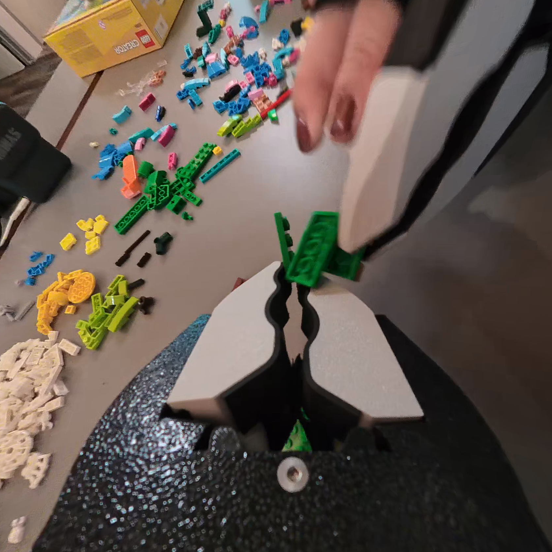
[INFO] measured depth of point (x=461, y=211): 169 millimetres
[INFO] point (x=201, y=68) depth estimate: 374 millimetres
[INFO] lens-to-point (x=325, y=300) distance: 100 millimetres
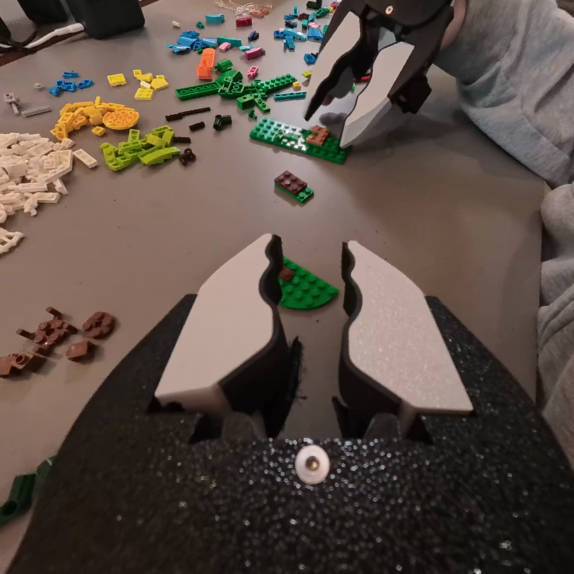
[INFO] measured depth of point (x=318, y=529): 45 millimetres
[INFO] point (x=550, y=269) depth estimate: 194 millimetres
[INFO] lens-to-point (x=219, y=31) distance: 386 millimetres
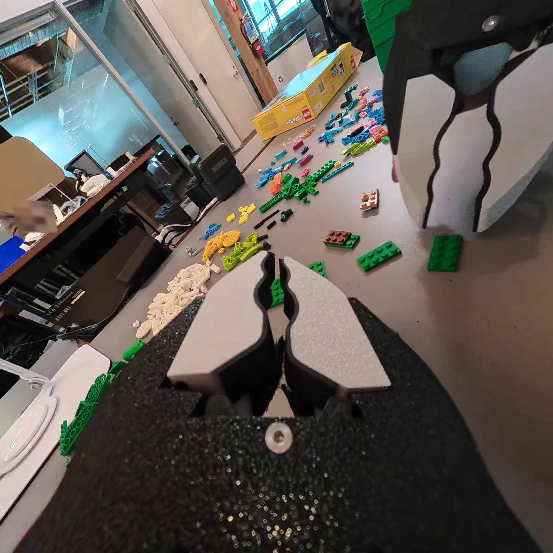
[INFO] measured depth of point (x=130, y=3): 3196 millimetres
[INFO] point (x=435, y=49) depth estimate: 127 millimetres
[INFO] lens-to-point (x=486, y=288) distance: 140 millimetres
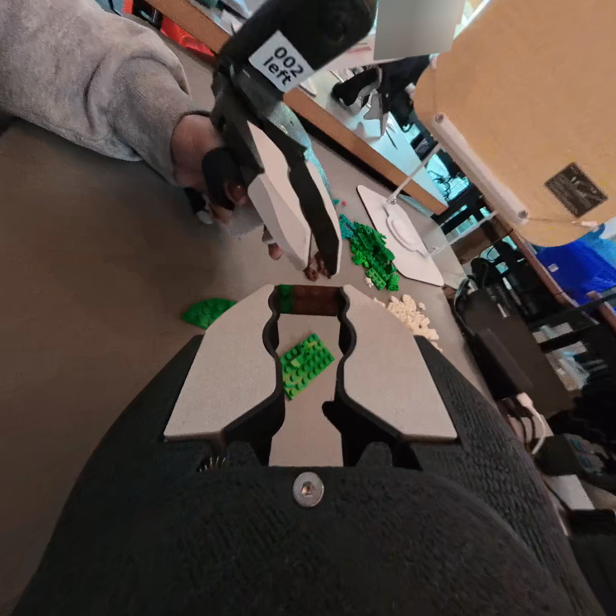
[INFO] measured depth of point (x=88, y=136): 202 millimetres
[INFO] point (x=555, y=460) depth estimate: 365 millimetres
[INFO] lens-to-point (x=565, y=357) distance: 3001 millimetres
